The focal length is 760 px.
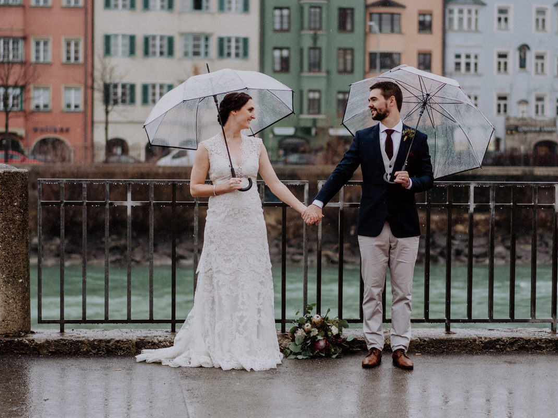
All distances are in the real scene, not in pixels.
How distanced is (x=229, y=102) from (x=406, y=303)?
1.79 m

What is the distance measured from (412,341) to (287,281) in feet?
75.4

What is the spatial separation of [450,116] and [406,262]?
1.04 metres

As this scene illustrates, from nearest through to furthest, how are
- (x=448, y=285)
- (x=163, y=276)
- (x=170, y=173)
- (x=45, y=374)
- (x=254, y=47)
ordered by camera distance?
1. (x=45, y=374)
2. (x=448, y=285)
3. (x=163, y=276)
4. (x=170, y=173)
5. (x=254, y=47)

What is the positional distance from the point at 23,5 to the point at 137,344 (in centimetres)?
4617

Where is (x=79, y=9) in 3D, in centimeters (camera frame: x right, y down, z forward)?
(-1243, -1244, 4766)

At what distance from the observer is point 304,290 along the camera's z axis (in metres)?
5.60

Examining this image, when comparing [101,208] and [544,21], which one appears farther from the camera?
[544,21]

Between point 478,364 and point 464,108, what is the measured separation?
1739 millimetres

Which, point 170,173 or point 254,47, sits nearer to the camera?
point 170,173

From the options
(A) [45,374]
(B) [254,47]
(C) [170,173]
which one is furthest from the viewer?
(B) [254,47]

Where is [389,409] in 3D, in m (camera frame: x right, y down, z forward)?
(0.59, 1.08, 4.09)

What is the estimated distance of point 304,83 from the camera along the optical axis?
161 ft

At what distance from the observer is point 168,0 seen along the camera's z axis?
48.4 metres

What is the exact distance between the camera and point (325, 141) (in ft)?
155

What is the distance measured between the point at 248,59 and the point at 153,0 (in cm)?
707

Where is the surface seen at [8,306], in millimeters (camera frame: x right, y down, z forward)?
(-1905, 686, 5397)

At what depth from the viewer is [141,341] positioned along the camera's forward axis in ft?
17.8

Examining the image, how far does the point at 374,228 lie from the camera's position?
5.01 meters

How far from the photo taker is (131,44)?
48107 mm

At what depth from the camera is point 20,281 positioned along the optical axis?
540 centimetres

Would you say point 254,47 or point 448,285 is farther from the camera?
point 254,47

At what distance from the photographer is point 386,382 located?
4.65 meters
